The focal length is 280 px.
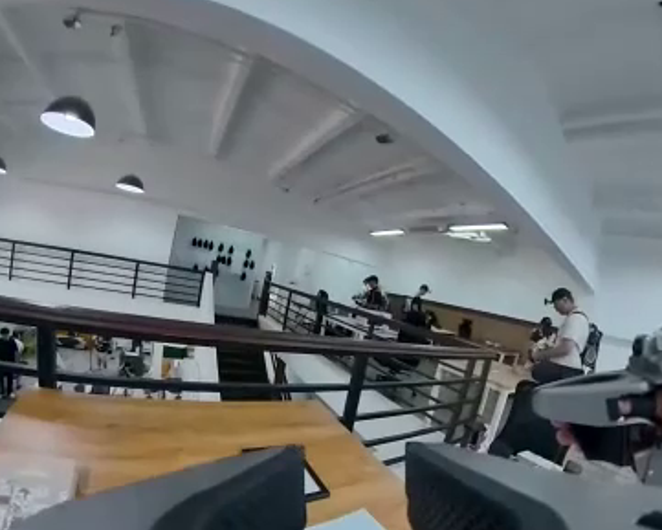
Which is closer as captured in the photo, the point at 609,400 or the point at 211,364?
the point at 609,400

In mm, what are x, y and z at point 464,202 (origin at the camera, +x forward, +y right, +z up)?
(5176, 2620, 1313)

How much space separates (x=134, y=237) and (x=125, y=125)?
7.440 feet

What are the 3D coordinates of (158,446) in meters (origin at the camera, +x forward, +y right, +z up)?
(0.527, -0.433, -0.419)

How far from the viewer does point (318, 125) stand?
4345 millimetres

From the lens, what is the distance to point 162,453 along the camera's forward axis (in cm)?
50.5

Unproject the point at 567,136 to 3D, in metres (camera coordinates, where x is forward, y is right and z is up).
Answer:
(2.496, 2.647, 1.619)

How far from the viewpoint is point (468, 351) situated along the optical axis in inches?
68.30

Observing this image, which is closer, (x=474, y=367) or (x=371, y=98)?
(x=371, y=98)

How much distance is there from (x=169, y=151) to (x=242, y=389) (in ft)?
19.615

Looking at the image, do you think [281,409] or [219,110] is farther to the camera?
[219,110]

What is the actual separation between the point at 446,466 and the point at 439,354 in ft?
5.455

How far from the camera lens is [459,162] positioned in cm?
165.6

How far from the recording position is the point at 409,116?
1368mm

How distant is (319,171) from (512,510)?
5.976 metres

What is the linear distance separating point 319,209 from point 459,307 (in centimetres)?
424.8

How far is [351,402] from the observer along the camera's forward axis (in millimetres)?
1256

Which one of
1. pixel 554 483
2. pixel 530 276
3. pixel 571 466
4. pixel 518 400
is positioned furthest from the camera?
pixel 530 276

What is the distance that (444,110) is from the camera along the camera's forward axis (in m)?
1.458

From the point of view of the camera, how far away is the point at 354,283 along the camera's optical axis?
7.423 meters

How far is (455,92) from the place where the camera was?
1536mm

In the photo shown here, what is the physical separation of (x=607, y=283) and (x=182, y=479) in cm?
608.8

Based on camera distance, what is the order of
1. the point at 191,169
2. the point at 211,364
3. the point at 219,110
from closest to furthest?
the point at 211,364, the point at 219,110, the point at 191,169
